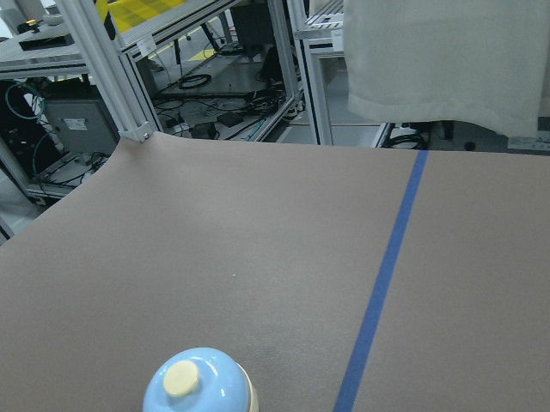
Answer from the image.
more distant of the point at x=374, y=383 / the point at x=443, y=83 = point at x=443, y=83
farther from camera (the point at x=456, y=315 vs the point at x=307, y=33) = point at x=307, y=33
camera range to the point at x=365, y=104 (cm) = 102.6
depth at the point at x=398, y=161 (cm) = 42.3
